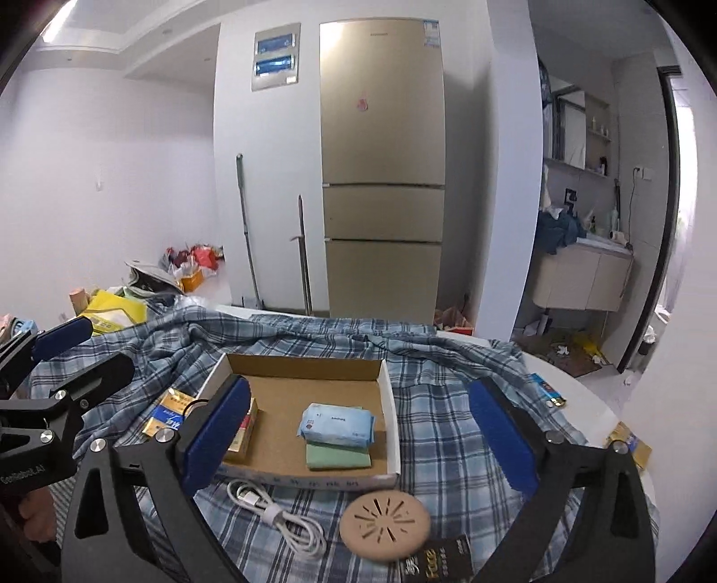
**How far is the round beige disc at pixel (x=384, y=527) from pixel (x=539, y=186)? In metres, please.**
1.400

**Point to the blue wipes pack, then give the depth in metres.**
(x=336, y=424), 0.282 m

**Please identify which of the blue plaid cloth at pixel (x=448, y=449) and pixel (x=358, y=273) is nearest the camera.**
blue plaid cloth at pixel (x=448, y=449)

